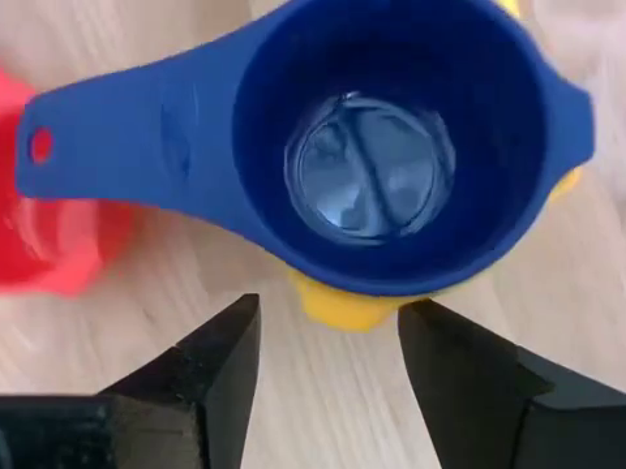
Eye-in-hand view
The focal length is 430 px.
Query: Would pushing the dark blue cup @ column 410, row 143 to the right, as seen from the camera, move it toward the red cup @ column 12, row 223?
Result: no
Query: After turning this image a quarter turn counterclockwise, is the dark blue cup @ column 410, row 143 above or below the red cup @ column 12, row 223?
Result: above
